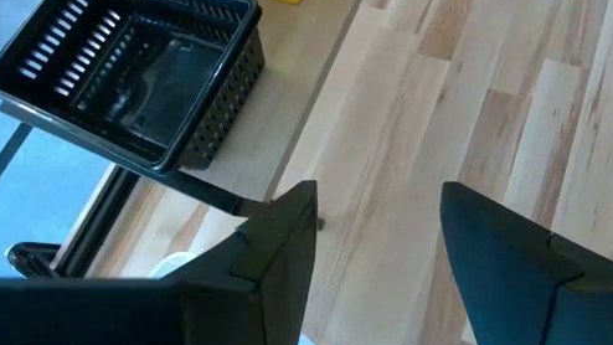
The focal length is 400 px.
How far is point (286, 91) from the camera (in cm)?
27.9
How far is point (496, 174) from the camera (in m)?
0.38
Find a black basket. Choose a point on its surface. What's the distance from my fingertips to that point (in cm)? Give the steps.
Where the fingertips would meet: at (387, 201), depth ≈ 11.0 cm
Black basket: at (124, 61), depth ≈ 31.8 cm
Forward = object depth − fingertip depth = 31.8 − 11.0 = 20.8 cm
Right of the fingertips ≈ -19.0 cm
Down from the fingertips ≈ -7.5 cm
Straight-line distance = √(forward² + right² + down²) = √(20.8² + (-19.0)² + (-7.5)²) = 29.2 cm
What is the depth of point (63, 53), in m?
0.29
